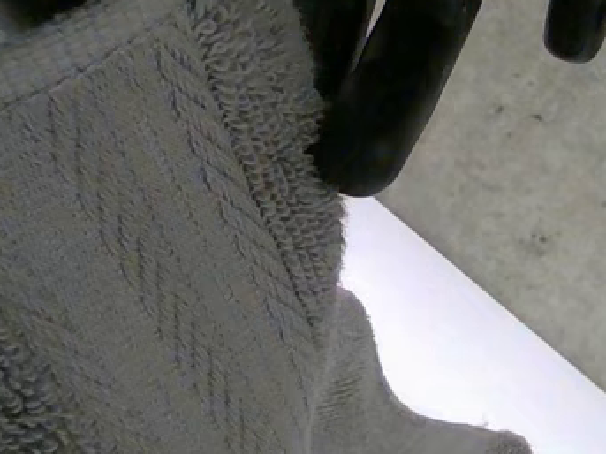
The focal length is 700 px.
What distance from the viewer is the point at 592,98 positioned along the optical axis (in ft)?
2.077

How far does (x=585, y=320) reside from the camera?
646mm

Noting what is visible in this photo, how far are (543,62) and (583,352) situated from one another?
0.282 m

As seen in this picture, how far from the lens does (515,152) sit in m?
0.675

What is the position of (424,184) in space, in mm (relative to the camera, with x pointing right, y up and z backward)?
(129, 44, -727)

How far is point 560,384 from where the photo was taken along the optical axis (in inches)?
23.62

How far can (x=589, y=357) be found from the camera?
0.646 meters

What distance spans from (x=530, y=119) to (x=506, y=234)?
4.52 inches

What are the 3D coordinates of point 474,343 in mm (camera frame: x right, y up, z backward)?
(145, -99, -577)

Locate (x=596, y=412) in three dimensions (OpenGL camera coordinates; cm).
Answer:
(25.9, -16.4, -58.8)

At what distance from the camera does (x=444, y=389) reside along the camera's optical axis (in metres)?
0.492

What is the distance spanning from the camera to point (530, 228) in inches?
26.36

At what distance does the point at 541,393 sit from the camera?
0.565 metres

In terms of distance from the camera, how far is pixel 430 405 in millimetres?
467
